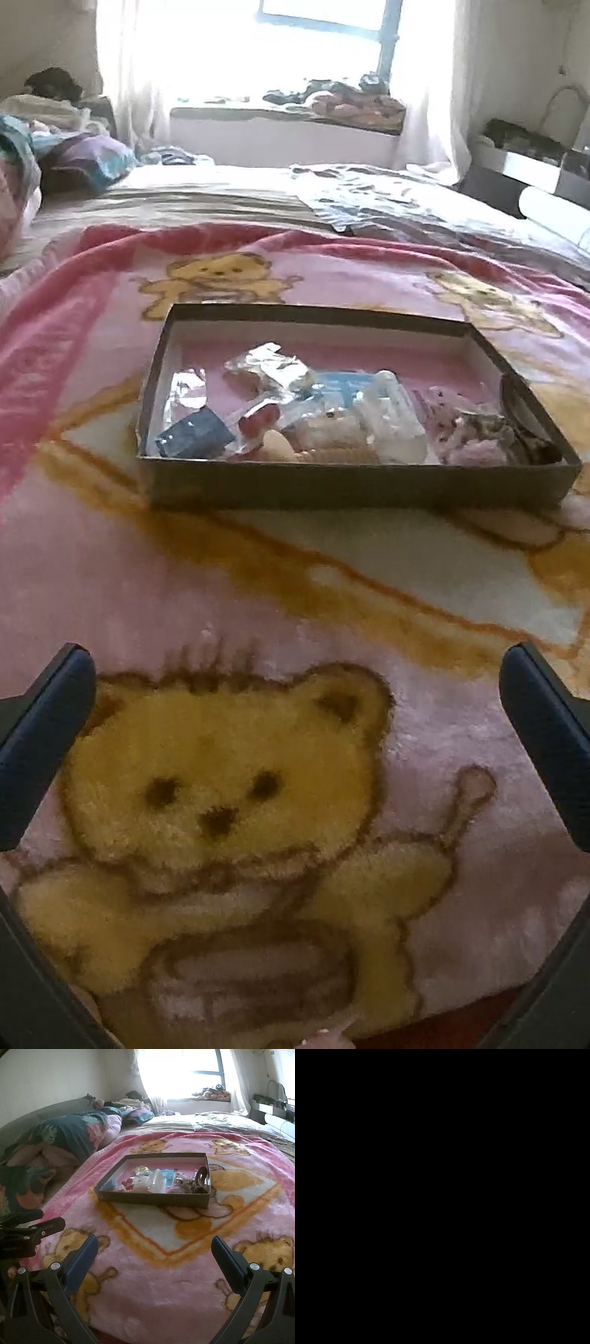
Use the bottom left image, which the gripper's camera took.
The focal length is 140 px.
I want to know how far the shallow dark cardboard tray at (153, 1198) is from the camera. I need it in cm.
31.3 centimetres
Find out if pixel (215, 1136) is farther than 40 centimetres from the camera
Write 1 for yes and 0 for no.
1
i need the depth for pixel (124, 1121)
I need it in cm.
124.6 centimetres
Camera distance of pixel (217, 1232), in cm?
23.2 centimetres
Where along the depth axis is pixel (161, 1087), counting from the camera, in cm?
212.2 centimetres
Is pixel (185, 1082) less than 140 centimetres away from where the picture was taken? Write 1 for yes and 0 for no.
0
